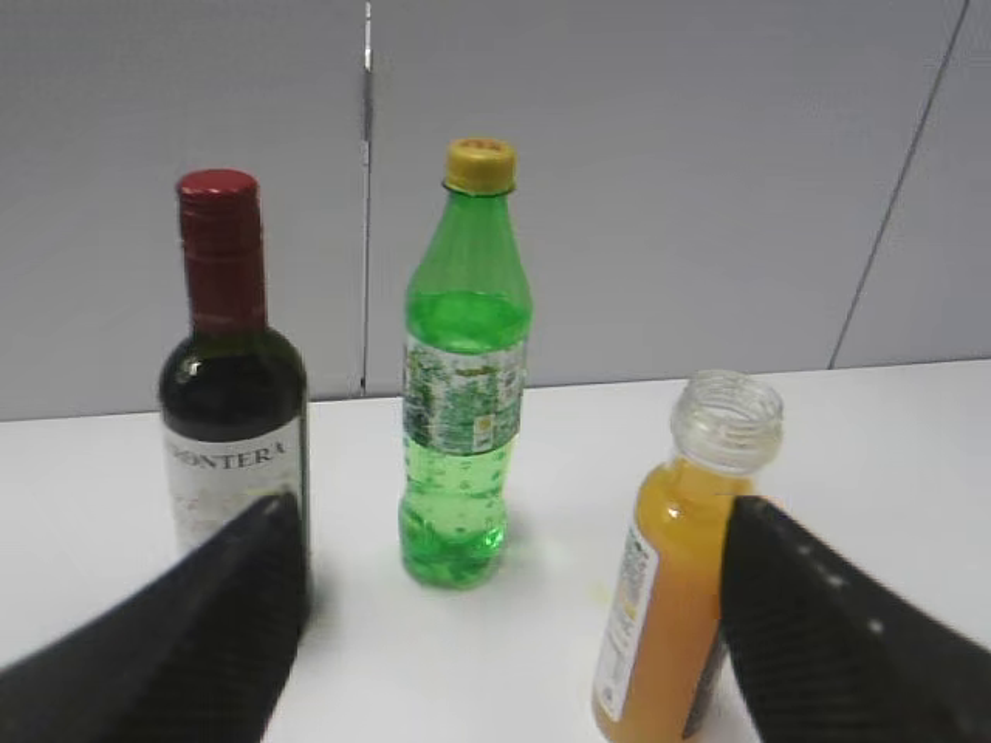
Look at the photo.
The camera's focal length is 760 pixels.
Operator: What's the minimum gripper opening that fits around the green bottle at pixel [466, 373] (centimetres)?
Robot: Probably around 5.9 cm.
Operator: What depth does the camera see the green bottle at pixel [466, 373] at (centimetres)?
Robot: About 36.0 cm.
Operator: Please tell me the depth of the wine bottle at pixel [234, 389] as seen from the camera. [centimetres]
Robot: 32.4 cm, roughly.
